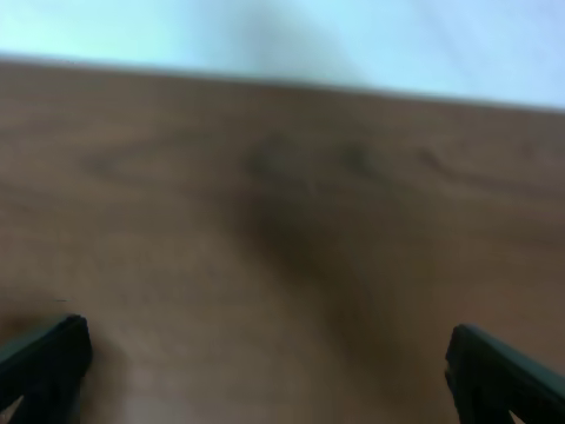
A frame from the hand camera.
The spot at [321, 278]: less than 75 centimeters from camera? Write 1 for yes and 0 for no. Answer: 1
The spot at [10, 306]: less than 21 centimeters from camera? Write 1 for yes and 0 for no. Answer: 0
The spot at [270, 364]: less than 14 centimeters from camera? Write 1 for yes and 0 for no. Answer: 0
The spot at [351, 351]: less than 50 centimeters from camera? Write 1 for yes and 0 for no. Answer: 1
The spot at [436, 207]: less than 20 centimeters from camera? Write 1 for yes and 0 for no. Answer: 0
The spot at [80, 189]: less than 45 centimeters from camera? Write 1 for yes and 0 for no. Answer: 1
